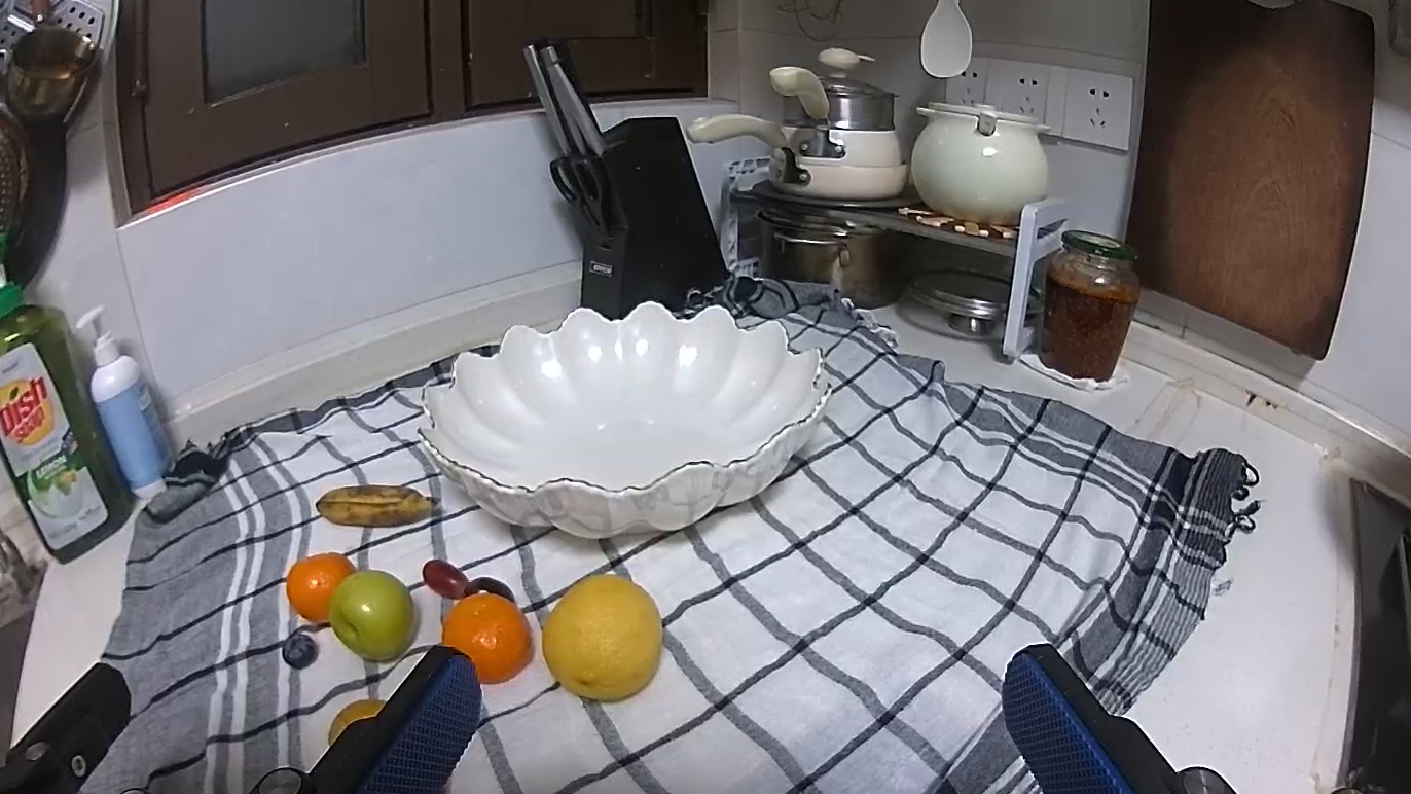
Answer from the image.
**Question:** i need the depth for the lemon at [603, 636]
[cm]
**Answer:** 26.4 cm

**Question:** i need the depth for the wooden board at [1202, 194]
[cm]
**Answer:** 49.7 cm

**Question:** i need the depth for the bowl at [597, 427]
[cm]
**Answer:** 49.8 cm

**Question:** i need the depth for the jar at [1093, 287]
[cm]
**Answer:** 53.8 cm

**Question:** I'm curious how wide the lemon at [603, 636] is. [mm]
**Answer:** 53 mm

